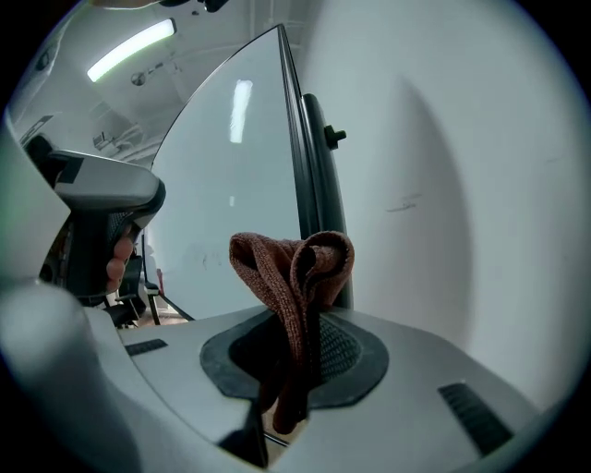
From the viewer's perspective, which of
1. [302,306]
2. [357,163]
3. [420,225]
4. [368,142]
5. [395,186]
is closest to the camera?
[302,306]

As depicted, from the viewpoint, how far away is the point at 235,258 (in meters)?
0.099

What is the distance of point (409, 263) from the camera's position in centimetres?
35.7

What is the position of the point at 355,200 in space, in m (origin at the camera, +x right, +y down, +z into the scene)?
(0.267, -0.159, 0.581)

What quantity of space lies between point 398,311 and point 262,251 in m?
0.535

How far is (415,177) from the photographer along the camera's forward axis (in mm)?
306

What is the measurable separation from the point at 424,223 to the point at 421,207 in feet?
0.144

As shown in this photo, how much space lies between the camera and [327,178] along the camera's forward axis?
0.394 ft

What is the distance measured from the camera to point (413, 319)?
0.327 m

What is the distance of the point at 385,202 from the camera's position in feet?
1.422

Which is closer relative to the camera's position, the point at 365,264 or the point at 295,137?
the point at 295,137

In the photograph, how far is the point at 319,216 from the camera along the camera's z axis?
0.120 meters

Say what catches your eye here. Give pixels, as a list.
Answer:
- folded cloth (294, 276)

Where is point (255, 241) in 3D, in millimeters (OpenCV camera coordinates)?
(-28, 3, 95)

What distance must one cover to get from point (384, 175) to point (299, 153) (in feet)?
1.461

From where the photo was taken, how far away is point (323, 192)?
0.393 feet

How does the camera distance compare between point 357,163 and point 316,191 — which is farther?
point 357,163

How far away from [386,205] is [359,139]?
323 millimetres
